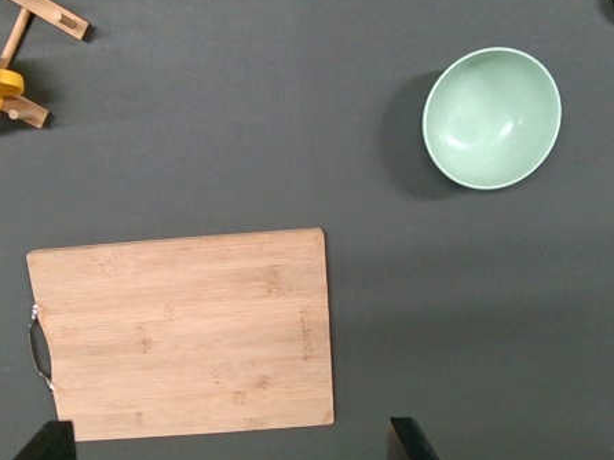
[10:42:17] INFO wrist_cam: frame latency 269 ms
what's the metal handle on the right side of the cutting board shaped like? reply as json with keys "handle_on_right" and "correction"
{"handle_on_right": false, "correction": "the metal handle is on the left side of the board, and it's curved"}

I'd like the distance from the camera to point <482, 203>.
60.8 centimeters

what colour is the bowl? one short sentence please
the bowl is pale green.

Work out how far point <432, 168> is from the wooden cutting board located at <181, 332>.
33.6 centimeters

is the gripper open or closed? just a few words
it's open

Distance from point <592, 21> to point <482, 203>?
21.3 centimeters

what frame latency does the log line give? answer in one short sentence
the frame latency is 269 ms.

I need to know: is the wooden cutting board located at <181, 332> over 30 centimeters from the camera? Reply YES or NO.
YES

